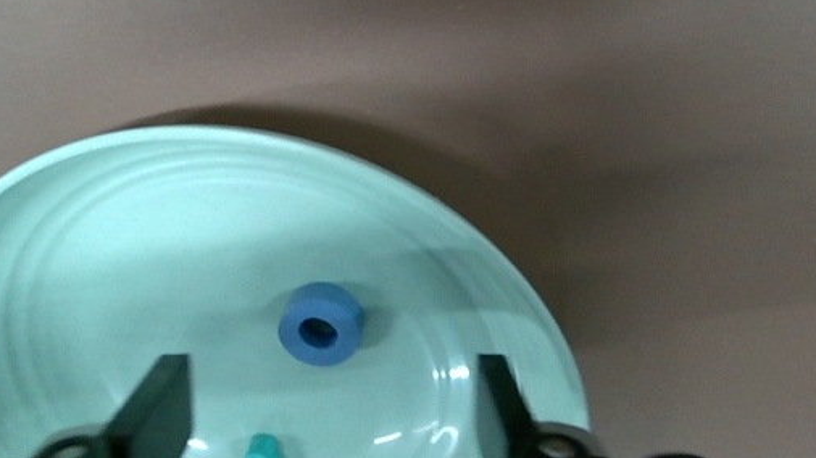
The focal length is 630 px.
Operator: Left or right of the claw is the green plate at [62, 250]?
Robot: Left
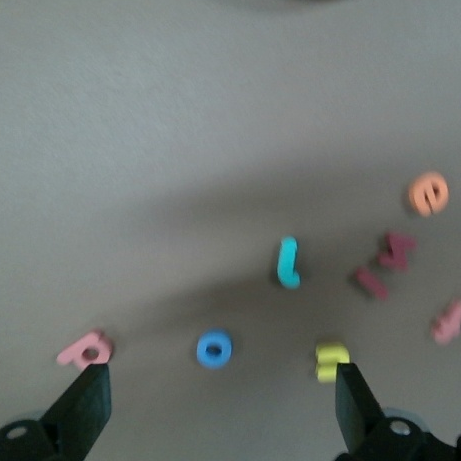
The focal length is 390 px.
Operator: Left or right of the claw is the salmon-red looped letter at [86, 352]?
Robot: Left
